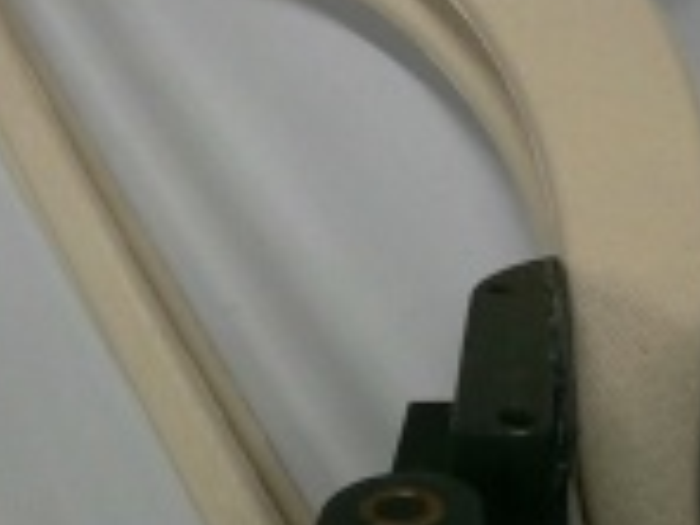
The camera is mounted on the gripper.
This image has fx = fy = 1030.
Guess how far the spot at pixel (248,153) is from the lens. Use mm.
142 mm.

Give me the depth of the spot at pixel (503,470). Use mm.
69 mm.

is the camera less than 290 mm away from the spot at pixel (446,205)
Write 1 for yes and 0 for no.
1

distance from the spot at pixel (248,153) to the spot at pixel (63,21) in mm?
40 mm.

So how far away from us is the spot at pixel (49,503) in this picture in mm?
131 mm.

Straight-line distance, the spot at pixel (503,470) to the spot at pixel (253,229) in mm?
73 mm.

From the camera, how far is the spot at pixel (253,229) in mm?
137 mm.

